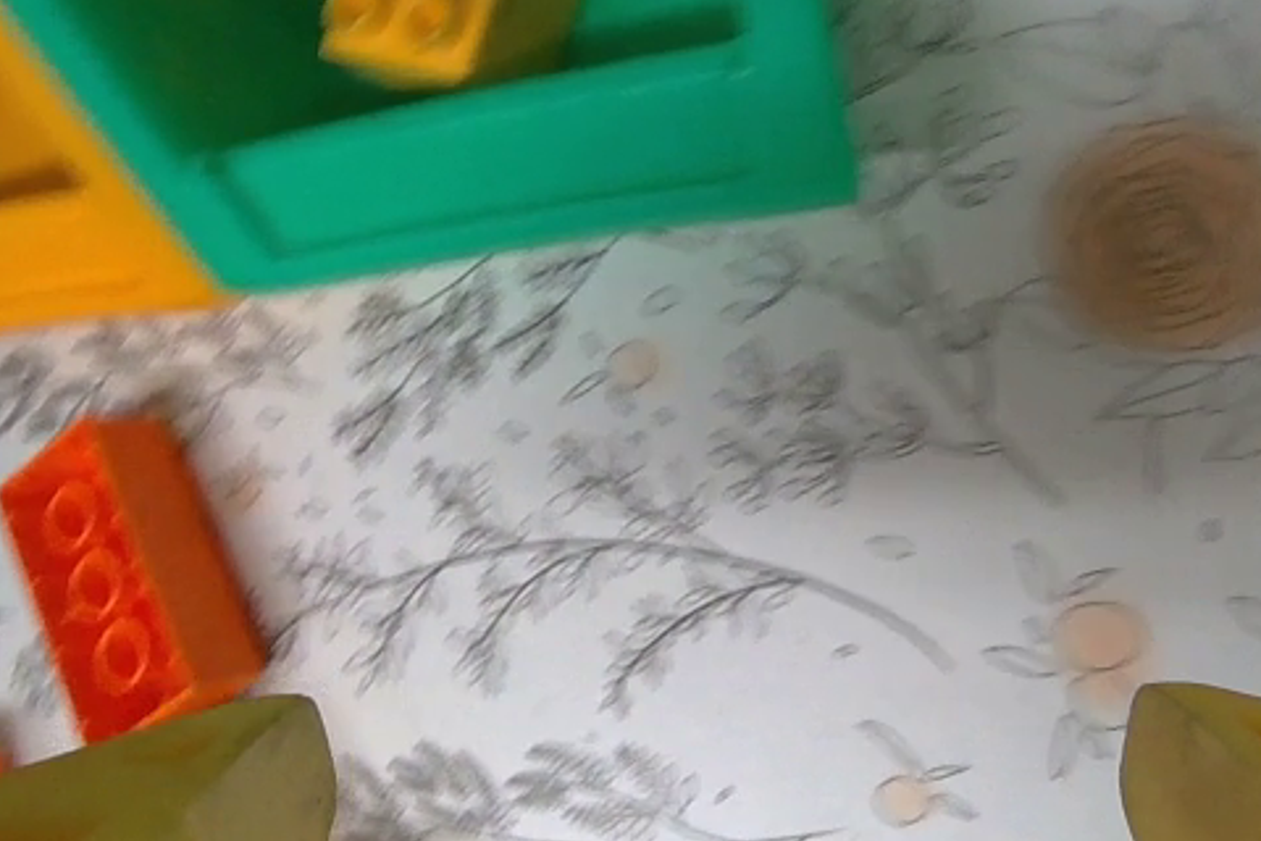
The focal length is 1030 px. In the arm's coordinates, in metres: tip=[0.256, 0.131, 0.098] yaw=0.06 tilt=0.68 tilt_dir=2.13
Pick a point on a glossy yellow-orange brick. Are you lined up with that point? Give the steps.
Glossy yellow-orange brick: pixel (453, 11)
Going straight down, the gripper lands at: (906, 627)
Error right in the picture ~ -0.066 m
Error up in the picture ~ 0.105 m
Picture right, in the arm's axes = (cos(yaw), sin(yaw)) = (cos(0.06), sin(0.06)) = (0.998, 0.060)
Picture up, in the arm's axes = (-sin(yaw), cos(yaw)) = (-0.060, 0.998)
Move = error right * picture right + error up * picture up = -0.066 * (0.998, 0.060) + 0.105 * (-0.060, 0.998) = (-0.072, 0.101) m
Target = tip + move = (0.256, 0.131) + (-0.072, 0.101) = (0.184, 0.232) m
Distance to move = sqrt((-0.072)**2 + 0.101**2) = 0.124 m
Lined up (within 0.02 m)? 0.124 >= 0.02, so no
